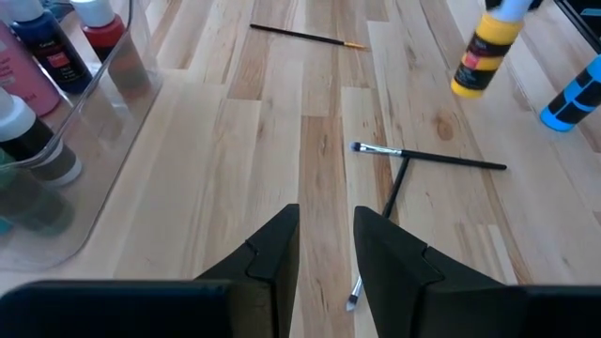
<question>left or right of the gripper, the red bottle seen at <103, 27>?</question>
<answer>left</answer>
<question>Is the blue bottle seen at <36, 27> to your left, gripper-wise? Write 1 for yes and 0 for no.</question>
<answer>1</answer>
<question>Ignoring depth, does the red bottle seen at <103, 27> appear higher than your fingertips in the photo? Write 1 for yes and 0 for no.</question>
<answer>1</answer>
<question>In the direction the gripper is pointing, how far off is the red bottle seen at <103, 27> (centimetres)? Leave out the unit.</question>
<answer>19.0</answer>
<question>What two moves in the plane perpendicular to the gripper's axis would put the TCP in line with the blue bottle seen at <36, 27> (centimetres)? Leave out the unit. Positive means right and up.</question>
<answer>[-24.2, 8.4]</answer>
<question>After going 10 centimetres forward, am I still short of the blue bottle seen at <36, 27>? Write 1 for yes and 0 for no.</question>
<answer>1</answer>
